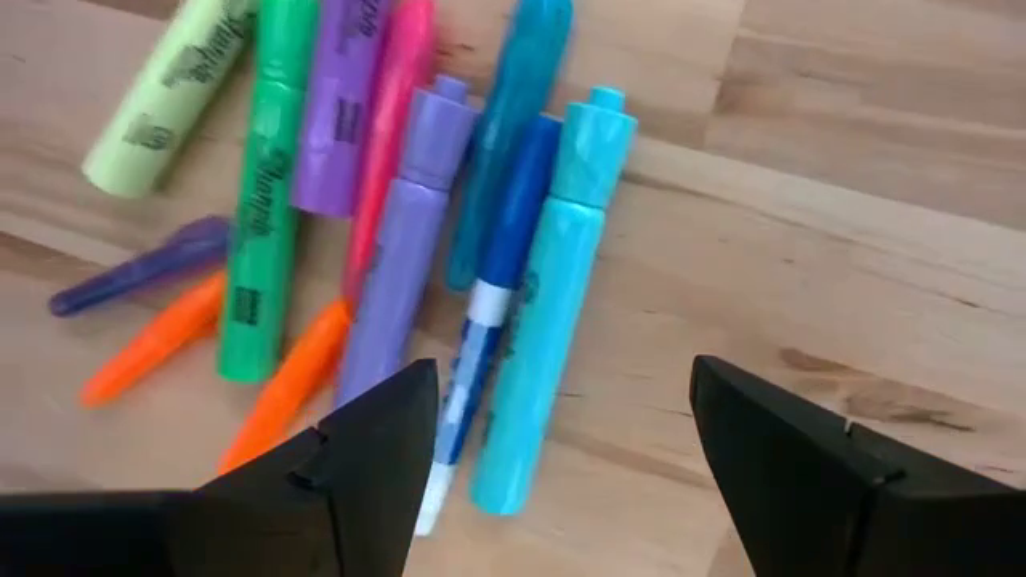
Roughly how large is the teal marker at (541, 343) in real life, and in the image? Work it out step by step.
Actual size ~ 12.2 cm
Edges: (497, 513), (609, 88)
Size in pixels = sqrt((609 - 497)**2 + (513 - 88)**2) = 440 px
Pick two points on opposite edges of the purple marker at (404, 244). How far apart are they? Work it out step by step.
Actual size ~ 1.6 cm
Edges: (377, 237), (431, 252)
Size in pixels = sqrt((431 - 377)**2 + (252 - 237)**2) = 56 px
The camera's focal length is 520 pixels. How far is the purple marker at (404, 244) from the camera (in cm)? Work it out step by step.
Distance from the camera = focal length * actual size / size in pixels = 520 * 1.6 / 56 = 14.9 cm
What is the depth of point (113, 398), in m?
0.20
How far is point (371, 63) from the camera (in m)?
0.14
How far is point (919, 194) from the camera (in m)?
0.13
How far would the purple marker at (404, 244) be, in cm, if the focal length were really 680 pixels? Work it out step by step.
Distance from the camera = focal length * actual size / size in pixels = 680 * 1.6 / 56 = 19.4 cm
